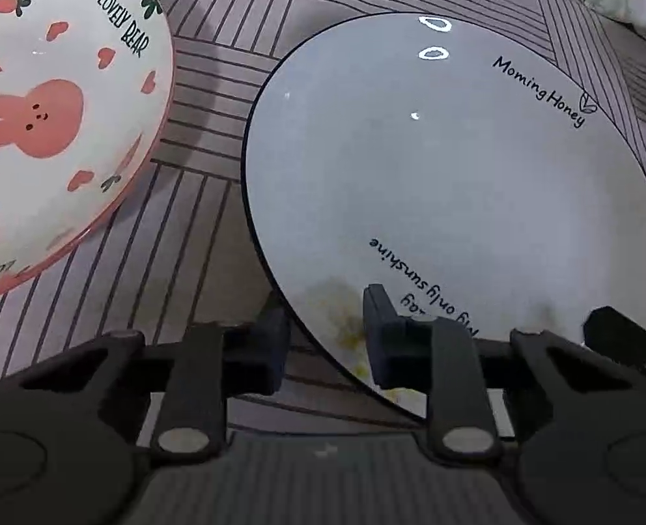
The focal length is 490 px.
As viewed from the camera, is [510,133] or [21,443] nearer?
[21,443]

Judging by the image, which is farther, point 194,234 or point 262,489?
point 194,234

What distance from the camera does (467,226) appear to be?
19.3cm

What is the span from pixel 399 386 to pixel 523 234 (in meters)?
0.119

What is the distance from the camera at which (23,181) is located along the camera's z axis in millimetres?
166

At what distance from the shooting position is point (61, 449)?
58 millimetres

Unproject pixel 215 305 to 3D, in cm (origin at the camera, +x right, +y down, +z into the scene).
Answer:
(-3.8, 1.6, 17.0)

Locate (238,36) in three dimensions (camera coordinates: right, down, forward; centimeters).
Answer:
(-4.3, -11.4, 22.8)

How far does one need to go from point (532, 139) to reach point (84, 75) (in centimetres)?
21.2

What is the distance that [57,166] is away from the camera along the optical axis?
0.173 m

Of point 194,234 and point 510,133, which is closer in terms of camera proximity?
point 194,234

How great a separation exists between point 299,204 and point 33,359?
0.356ft

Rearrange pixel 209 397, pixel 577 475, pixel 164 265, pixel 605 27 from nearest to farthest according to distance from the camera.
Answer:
pixel 577 475 → pixel 209 397 → pixel 164 265 → pixel 605 27

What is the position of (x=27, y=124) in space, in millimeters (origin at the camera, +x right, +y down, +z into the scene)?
(-128, -55, 176)

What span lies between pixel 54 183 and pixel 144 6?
8.7 centimetres

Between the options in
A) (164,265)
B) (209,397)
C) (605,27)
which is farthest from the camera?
(605,27)

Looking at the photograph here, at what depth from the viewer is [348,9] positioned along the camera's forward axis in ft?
0.840

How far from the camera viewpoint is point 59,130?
17.9cm

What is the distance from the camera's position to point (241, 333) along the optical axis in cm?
10.4

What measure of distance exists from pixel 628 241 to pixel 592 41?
0.756ft

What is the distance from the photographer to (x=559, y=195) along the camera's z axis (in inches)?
8.02

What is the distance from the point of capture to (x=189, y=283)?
0.558 ft

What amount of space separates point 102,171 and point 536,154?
0.625 feet
